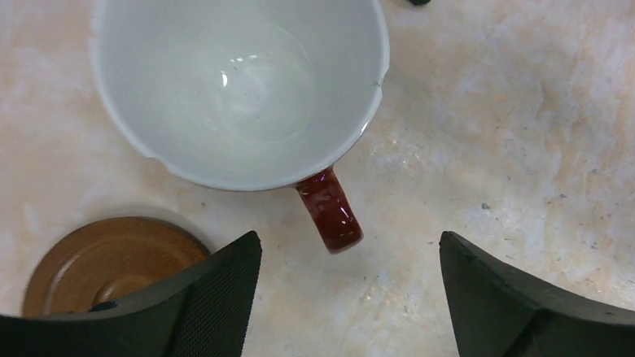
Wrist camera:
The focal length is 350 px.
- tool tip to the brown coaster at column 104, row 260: 152 millimetres.
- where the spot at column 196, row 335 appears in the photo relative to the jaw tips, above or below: Below.
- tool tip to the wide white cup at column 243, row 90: 114 millimetres.
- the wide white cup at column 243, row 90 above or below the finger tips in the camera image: Above.
